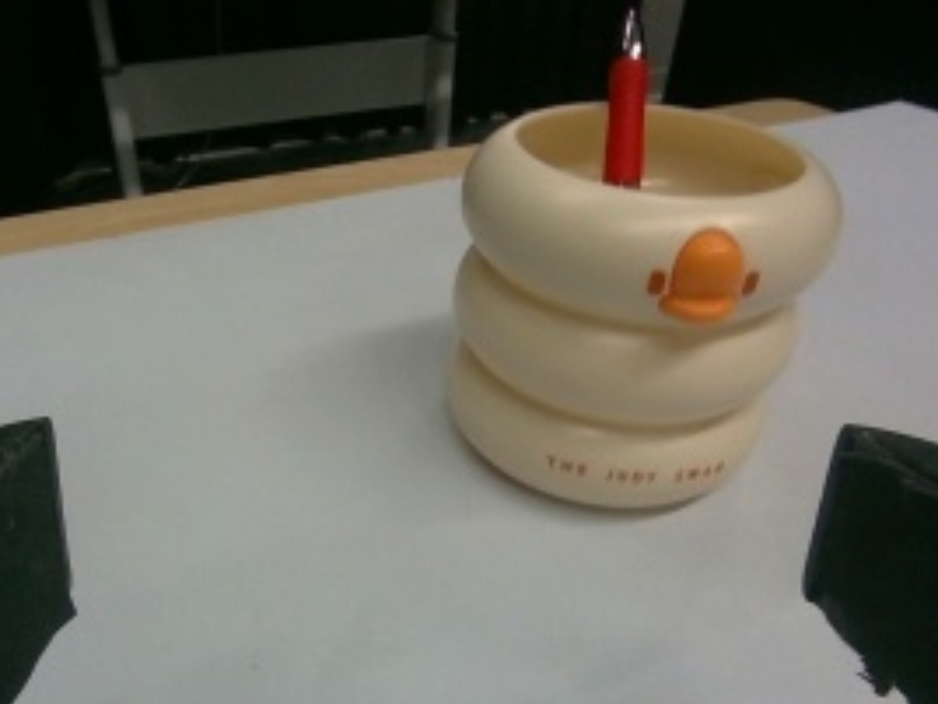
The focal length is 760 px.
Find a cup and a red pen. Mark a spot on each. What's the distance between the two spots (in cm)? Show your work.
Cup: pixel (628, 288), depth ≈ 18.5 cm
Red pen: pixel (628, 68), depth ≈ 20.1 cm
Gap in the image plane ≈ 6.2 cm
Depth gap = 20.1 − 18.5 = 1.6 cm
Total distance = √(gap in the image plane² + depth gap²) = √(6.2² + 1.6²) = 6.4 cm
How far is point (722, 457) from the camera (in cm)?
22.6
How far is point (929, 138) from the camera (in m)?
0.519
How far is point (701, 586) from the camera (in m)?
0.215
